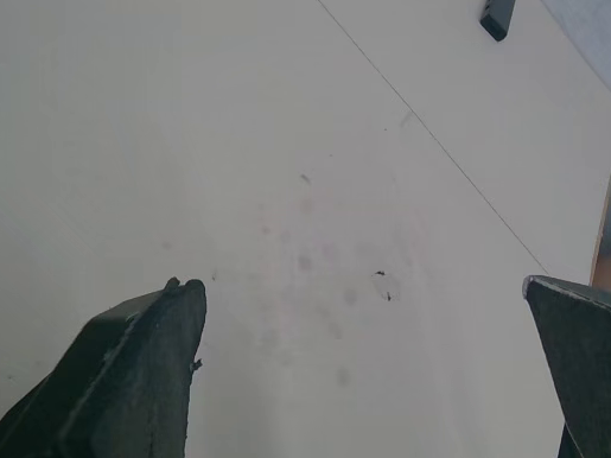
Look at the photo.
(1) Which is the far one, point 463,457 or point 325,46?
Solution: Point 325,46 is deeper.
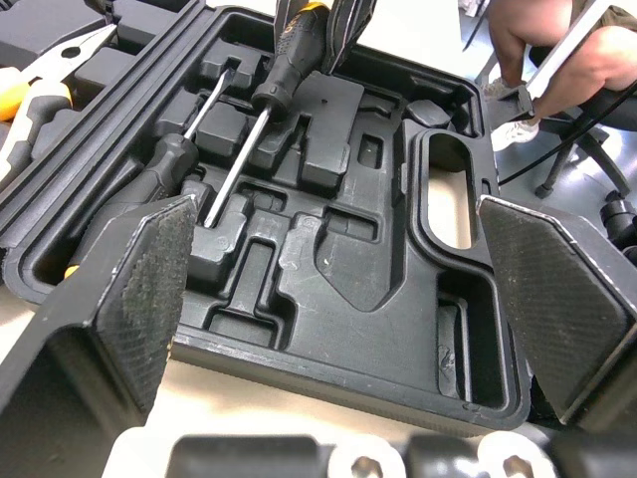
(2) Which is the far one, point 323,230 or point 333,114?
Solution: Point 333,114 is deeper.
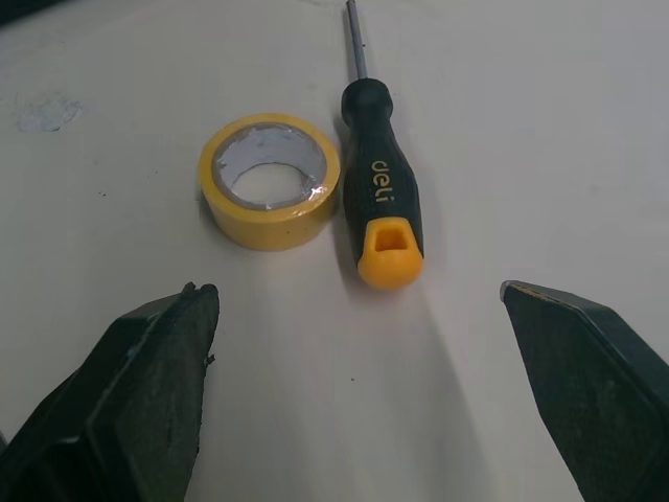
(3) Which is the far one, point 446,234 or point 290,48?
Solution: Point 290,48 is deeper.
